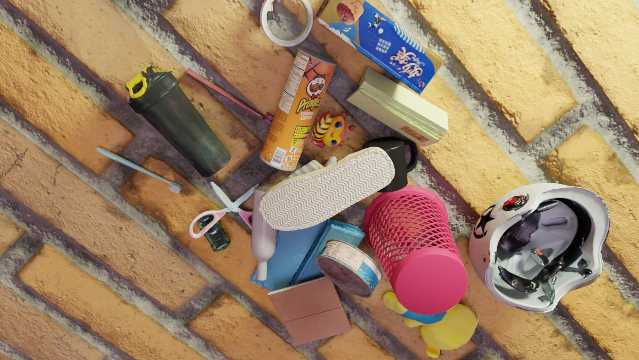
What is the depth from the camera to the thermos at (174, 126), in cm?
85.0
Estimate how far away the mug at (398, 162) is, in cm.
90.1
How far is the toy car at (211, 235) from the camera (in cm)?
96.5
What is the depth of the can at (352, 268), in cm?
90.3
